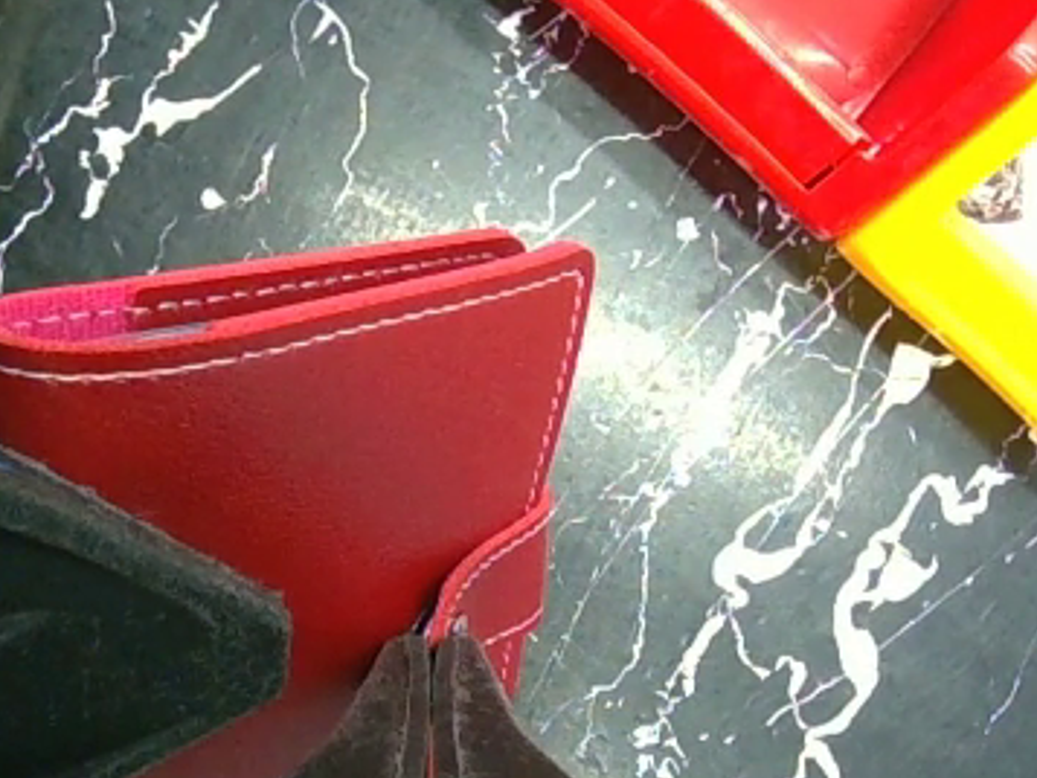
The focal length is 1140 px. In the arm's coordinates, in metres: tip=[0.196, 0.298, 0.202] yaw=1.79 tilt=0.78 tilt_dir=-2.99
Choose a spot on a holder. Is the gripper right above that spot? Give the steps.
Holder: pixel (329, 425)
Spot straight below the gripper: (398, 529)
Error right in the picture ≈ -0.012 m
Error up in the picture ≈ 0.031 m
Picture right, in the arm's axes = (cos(yaw), sin(yaw)) = (cos(1.79), sin(1.79)) = (-0.217, 0.976)
Picture up, in the arm's axes = (-sin(yaw), cos(yaw)) = (-0.976, -0.217)
Move = error right × picture right + error up × picture up = -0.012 × (-0.217, 0.976) + 0.031 × (-0.976, -0.217) = (-0.028, -0.018) m
Goal = tip + move = (0.196, 0.298) + (-0.028, -0.018) = (0.168, 0.280) m
Distance to move = √((-0.028)² + (-0.018)²) = 0.033 m
Lined up (within 0.02 m)? 0.033 ≥ 0.02, so no
